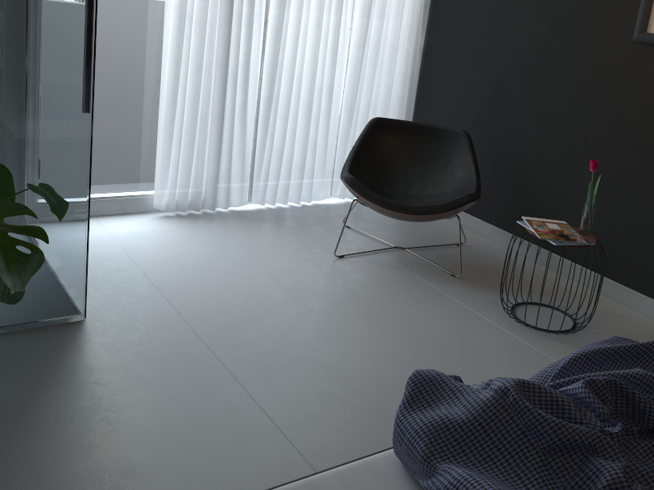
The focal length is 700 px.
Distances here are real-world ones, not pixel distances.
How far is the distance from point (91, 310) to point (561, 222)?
7.11ft

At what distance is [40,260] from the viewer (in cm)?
170

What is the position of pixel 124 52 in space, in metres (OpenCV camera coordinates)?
(-1.11, -1.05, 3.81)

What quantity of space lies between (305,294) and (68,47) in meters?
1.51

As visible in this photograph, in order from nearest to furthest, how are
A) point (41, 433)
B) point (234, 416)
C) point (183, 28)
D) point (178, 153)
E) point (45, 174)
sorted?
point (41, 433) → point (234, 416) → point (45, 174) → point (183, 28) → point (178, 153)

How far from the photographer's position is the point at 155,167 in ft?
13.2

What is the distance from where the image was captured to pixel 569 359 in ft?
5.70

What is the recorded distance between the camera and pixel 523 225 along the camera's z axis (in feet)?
10.7

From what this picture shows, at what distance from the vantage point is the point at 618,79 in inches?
138

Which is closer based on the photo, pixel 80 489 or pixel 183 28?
pixel 80 489

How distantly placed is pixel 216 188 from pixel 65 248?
5.17 feet

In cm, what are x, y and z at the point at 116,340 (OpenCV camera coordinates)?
(-80, 36, 277)

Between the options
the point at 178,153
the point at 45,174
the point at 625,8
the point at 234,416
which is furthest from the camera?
the point at 178,153

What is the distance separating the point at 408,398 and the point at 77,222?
170cm

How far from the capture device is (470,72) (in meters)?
4.39

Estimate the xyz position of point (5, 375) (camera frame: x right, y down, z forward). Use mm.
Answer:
(-1081, 435, 2476)

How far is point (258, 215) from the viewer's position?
4355mm

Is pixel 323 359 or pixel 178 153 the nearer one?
pixel 323 359

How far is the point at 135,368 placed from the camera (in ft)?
8.54

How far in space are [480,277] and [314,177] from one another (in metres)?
1.41

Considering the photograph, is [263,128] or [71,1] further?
[263,128]

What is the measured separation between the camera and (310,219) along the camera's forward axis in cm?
439

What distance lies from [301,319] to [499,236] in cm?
174
